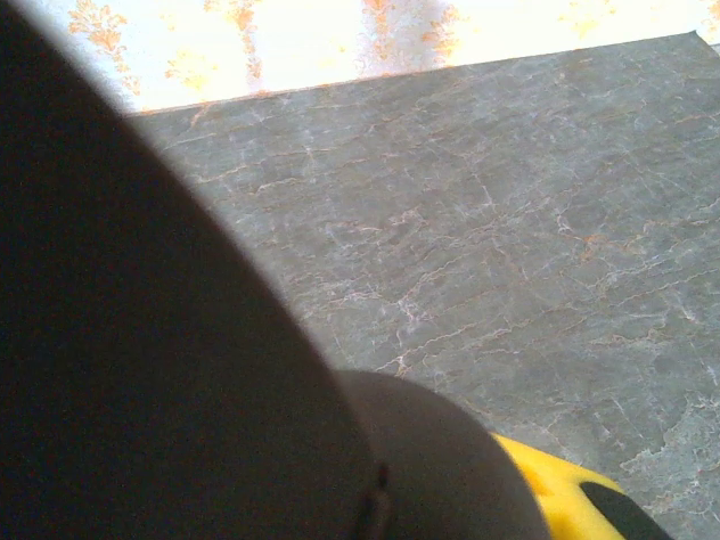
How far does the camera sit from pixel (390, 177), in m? 0.40
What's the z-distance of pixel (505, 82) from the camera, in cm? 46
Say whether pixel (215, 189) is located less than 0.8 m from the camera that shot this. yes
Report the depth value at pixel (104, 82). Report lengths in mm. 497
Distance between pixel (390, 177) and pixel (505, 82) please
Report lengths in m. 0.18
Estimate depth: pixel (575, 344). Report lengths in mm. 291
